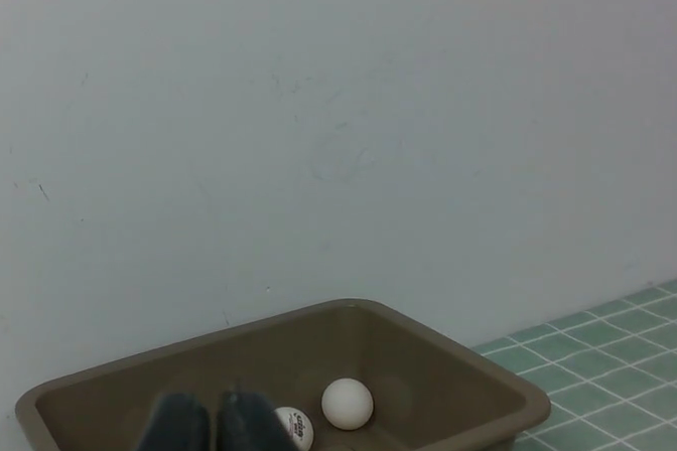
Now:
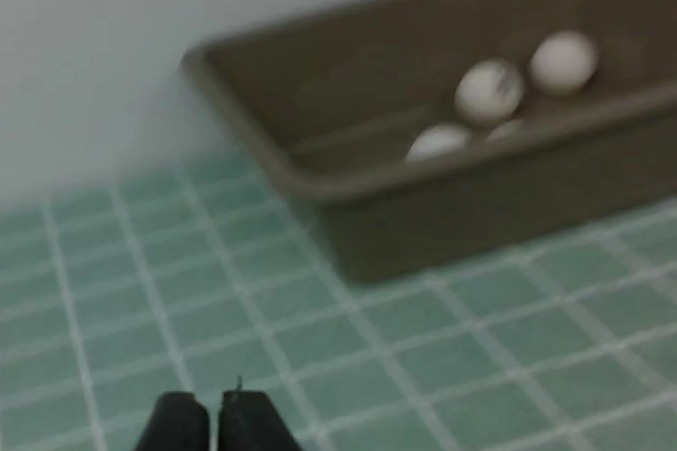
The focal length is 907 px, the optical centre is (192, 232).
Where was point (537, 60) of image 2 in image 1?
[326, 401]
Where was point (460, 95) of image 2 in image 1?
hidden
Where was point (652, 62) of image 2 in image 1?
[417, 410]
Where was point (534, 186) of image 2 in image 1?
out of view
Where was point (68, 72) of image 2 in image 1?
out of view
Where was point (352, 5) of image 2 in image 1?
[168, 356]
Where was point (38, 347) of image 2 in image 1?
out of view
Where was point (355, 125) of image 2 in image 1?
out of view
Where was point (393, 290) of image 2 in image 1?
out of view
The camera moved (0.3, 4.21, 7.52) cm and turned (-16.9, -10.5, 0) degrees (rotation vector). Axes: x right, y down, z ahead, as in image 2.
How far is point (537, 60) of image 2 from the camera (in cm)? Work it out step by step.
In image 1: (326, 401)
Lens distortion: small
With the camera's turn undone = (326, 401) rotated by (16.9, 10.5, 0) degrees = (501, 132)
Parallax in y = 132 - 60 = 72 px
Pixels from centre = 132 - 232 = -100 px
Depth = (focal length · move down - pixels from centre · move ahead) / parallax = (907 · 4.21 - (-100) · 7.52) / 72 = (3818.47 - (-752)) / 72 = 4570.47 / 72 = 63.5 cm
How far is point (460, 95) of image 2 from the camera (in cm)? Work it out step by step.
In image 1: hidden, so can't triangulate
Depth ≈ 61.7 cm
